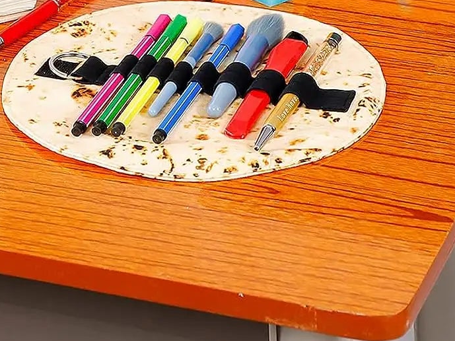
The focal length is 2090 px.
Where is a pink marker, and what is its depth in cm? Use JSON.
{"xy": [120, 74], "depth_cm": 131.8}
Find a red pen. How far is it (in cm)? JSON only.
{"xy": [45, 10], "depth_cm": 141.4}
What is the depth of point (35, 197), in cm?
121.4
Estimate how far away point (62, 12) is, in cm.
142.5
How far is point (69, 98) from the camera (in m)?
1.309
